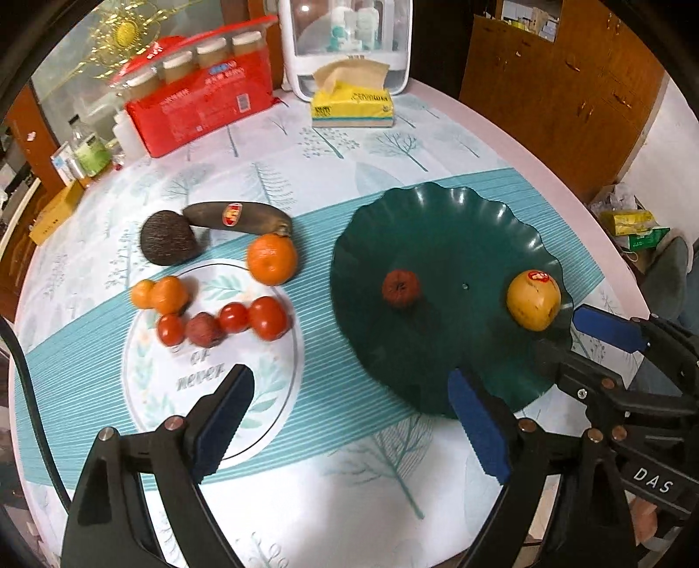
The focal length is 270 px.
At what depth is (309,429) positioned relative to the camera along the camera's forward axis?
185 millimetres

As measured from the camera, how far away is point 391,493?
16.0 centimetres

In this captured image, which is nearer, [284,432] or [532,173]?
[284,432]

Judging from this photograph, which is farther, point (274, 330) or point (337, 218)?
point (337, 218)

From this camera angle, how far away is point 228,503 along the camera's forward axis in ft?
0.497

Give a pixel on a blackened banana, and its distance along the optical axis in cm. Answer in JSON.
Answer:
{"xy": [238, 217], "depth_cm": 24.8}

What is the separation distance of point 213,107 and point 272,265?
1.353 feet

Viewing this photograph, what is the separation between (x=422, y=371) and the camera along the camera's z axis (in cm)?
19.3

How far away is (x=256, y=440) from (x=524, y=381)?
220 millimetres

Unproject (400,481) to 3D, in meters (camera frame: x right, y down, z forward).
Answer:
(0.040, 0.139, 0.164)

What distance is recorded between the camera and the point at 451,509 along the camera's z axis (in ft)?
0.488

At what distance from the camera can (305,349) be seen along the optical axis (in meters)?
0.216

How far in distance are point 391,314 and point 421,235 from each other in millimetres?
96

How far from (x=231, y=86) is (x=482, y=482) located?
0.658 meters

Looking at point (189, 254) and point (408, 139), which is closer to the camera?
point (189, 254)

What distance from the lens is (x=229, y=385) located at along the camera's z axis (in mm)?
90

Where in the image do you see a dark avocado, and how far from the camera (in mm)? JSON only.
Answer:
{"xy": [169, 238], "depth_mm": 223}

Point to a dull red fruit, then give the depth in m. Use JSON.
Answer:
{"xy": [203, 330], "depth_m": 0.194}

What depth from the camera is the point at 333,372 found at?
0.678 feet

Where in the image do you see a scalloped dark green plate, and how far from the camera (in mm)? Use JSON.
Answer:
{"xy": [441, 219], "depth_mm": 267}

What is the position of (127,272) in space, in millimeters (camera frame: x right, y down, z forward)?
(-282, -30, 257)
